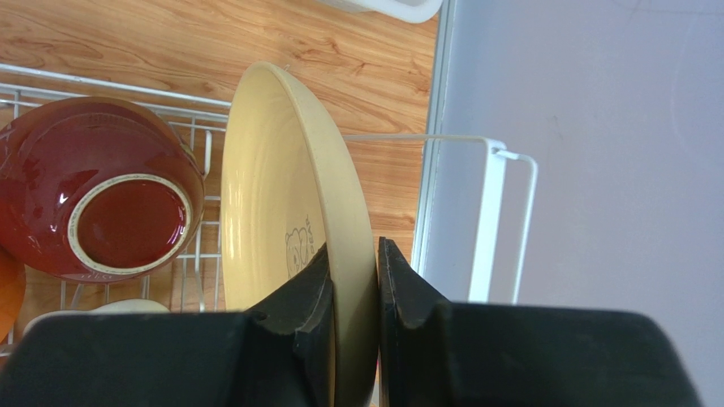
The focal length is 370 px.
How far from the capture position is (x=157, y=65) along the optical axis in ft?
1.012

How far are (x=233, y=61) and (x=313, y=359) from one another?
0.337 metres

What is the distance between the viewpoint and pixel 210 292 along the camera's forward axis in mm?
348

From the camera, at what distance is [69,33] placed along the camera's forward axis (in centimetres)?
27.7

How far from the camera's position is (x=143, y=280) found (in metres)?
0.319

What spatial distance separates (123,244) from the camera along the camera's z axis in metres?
0.195

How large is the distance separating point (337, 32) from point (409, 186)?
7.75 inches

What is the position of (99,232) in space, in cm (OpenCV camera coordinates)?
(-13.2, 1.6, 18.5)

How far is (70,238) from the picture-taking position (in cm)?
17.6

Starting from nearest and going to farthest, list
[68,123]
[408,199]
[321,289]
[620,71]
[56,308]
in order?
[321,289] → [68,123] → [56,308] → [620,71] → [408,199]

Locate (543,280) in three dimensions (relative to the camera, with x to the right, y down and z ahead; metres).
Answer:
(0.202, 0.085, 0.394)

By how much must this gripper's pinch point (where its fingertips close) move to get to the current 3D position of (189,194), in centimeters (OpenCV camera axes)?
(-9.9, -2.2, 6.6)

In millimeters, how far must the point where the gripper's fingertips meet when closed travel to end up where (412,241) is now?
333

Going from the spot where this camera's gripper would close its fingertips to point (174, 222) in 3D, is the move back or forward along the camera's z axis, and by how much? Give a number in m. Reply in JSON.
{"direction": "forward", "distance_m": 0.060}

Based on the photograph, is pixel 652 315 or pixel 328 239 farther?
pixel 652 315

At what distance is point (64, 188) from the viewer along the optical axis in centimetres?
18.1

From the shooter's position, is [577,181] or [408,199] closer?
[577,181]

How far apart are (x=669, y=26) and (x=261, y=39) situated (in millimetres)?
363

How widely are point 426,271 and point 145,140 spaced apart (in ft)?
1.391

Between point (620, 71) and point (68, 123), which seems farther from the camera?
point (620, 71)

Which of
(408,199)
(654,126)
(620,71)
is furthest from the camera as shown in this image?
(408,199)

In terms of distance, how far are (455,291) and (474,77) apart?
0.951 ft

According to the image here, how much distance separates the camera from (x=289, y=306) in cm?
7.8

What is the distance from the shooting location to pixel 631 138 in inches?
12.99

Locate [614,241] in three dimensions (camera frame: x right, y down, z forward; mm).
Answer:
(240, 36, 337)

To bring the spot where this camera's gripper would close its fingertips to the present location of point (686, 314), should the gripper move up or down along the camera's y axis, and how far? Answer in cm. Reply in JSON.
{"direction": "down", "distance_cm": 7.3}

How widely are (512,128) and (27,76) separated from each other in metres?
0.462
